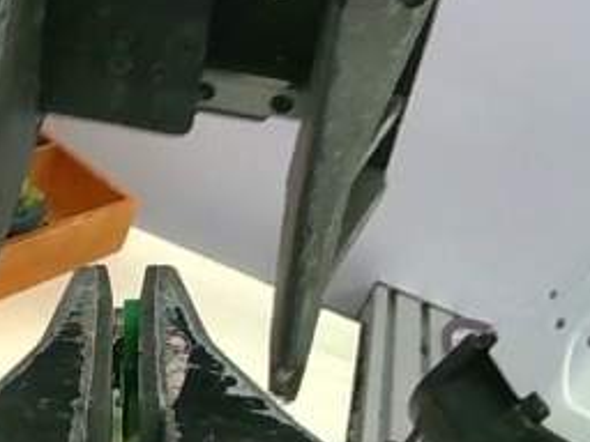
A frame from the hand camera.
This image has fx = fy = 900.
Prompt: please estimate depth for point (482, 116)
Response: I'd say 73.5 centimetres.

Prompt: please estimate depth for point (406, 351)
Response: I'd say 73.9 centimetres.

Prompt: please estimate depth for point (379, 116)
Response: I'd say 17.1 centimetres.

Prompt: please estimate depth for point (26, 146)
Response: I'd say 20.1 centimetres.

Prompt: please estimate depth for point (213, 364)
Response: I'd say 10.1 centimetres.

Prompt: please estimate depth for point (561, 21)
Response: I'd say 69.7 centimetres.

